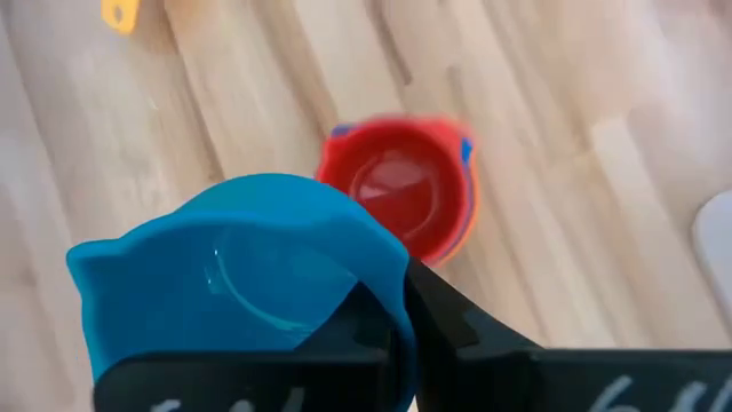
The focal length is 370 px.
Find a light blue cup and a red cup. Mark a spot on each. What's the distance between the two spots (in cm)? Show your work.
Light blue cup: pixel (227, 278), depth ≈ 11.5 cm
Red cup: pixel (395, 161), depth ≈ 22.3 cm
Gap across the image ≈ 8.0 cm
Depth gap = 22.3 - 11.5 = 10.8 cm
Total distance = √(gap across the image² + depth gap²) = √(8.0² + 10.8²) = 13.4 cm
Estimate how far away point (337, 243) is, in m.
0.081
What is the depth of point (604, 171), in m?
0.223
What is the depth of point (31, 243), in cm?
29.5
